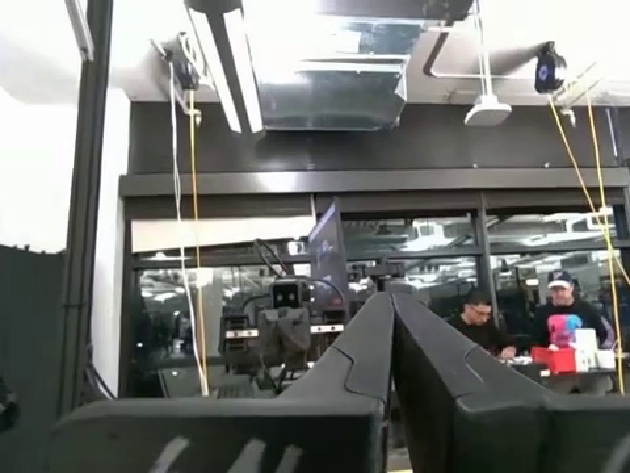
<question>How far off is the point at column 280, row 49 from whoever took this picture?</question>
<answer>Somewhere near 2.71 meters.</answer>
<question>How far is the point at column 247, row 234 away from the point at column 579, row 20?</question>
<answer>Just about 3.18 meters.</answer>
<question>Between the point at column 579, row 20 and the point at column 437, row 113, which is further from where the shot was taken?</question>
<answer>Farther: the point at column 437, row 113</answer>
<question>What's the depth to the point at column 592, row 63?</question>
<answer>Estimated at 3.55 meters.</answer>
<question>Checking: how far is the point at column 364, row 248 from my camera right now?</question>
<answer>It's 3.89 meters away.</answer>
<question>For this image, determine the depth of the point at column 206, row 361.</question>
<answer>Estimated at 3.56 meters.</answer>
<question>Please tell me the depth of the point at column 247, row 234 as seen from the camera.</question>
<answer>Looks like 3.79 meters.</answer>
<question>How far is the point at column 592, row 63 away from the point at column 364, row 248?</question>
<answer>~2.63 meters</answer>
